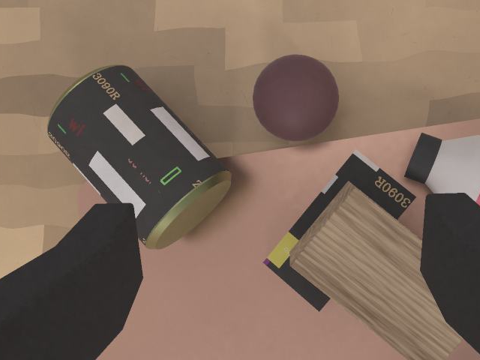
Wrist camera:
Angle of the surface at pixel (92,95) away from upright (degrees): 69
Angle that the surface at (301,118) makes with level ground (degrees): 38
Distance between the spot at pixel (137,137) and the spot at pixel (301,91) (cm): 11
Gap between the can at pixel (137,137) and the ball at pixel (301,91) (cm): 4
